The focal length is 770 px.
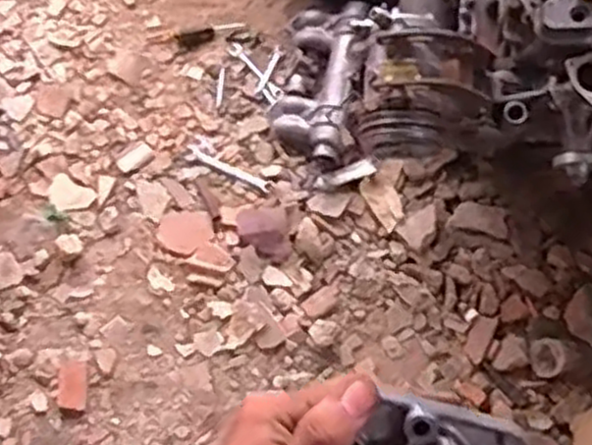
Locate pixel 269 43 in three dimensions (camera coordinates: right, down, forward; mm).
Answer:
(-58, -389, 1669)

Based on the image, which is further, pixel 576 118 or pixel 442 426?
pixel 576 118

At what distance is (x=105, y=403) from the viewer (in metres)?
1.430

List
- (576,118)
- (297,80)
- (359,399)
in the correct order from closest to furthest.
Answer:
(359,399), (576,118), (297,80)

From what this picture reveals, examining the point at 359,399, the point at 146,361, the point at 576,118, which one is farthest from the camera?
the point at 146,361

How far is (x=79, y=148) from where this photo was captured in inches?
62.79

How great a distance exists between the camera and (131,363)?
57.34 inches

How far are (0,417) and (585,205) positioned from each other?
3.864 ft

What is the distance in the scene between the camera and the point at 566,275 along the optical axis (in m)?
1.510

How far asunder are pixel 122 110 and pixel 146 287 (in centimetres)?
38.7

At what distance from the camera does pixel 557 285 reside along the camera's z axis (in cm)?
150.7

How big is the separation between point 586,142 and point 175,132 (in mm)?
836

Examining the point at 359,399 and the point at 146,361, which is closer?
the point at 359,399

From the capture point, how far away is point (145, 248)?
5.012 feet

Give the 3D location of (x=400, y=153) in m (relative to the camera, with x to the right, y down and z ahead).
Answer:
(0.154, -0.102, 1.139)

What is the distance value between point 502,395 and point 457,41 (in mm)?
692

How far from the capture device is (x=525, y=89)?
1.136m

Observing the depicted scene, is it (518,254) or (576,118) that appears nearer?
(576,118)

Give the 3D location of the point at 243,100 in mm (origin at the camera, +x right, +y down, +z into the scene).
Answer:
(-110, -258, 1632)

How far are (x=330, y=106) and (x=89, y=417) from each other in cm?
74.5

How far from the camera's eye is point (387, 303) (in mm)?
1508

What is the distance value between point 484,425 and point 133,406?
1.155 m

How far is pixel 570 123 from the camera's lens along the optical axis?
1.136m
